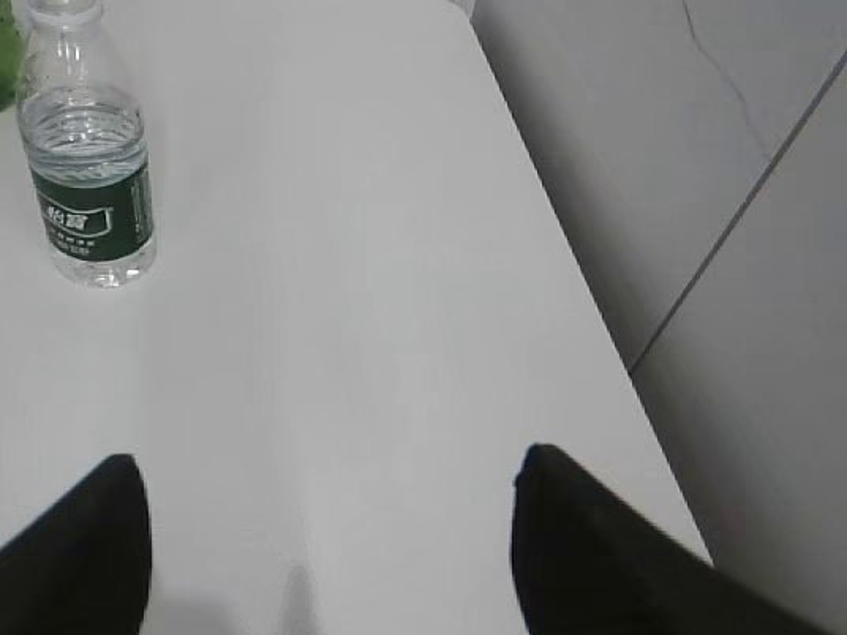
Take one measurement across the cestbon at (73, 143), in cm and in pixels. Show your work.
Physical span ≈ 5.9 cm
Edges: (26, 155), (144, 125)
Span in the image = √((144 − 26)² + (155 − 125)²) = 122 px
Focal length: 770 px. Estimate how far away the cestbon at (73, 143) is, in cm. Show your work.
Distance = focal length × physical span / span in the image = 770 × 5.9 / 122 = 37.2 cm
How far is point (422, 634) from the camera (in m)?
0.34
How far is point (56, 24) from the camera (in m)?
0.35
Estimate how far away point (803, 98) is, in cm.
36.2
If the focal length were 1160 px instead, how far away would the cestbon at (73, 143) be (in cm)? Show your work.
Distance = focal length × physical span / span in the image = 1160 × 5.9 / 122 = 56.1 cm
